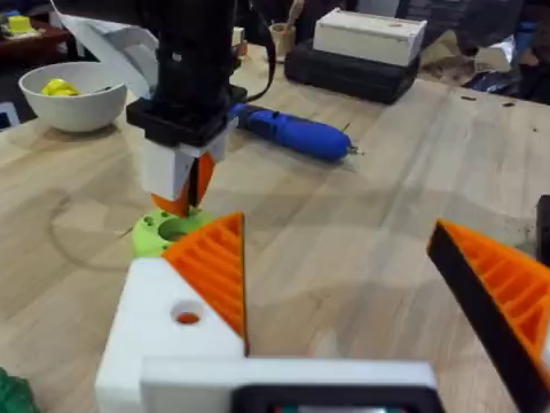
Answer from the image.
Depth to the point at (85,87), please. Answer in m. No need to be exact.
0.65
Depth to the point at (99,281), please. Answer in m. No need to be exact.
0.37
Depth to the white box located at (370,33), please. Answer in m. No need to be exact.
0.79
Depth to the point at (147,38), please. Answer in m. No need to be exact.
0.36
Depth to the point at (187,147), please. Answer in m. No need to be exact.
0.33
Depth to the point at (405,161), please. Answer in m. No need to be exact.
0.62
